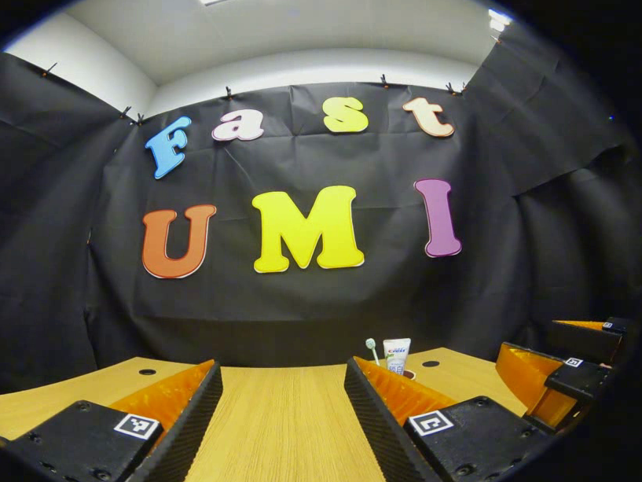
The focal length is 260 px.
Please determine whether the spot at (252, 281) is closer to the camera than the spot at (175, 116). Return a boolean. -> true
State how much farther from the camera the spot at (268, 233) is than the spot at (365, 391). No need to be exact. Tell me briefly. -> The spot at (268, 233) is 62 centimetres farther back.
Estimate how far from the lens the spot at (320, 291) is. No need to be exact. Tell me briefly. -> 69 centimetres or so.
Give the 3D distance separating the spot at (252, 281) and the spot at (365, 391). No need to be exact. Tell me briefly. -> Around 64 centimetres.
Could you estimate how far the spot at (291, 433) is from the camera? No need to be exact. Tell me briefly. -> Looks like 31 centimetres.
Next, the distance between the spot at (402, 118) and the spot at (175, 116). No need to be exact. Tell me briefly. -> I get 94 centimetres.
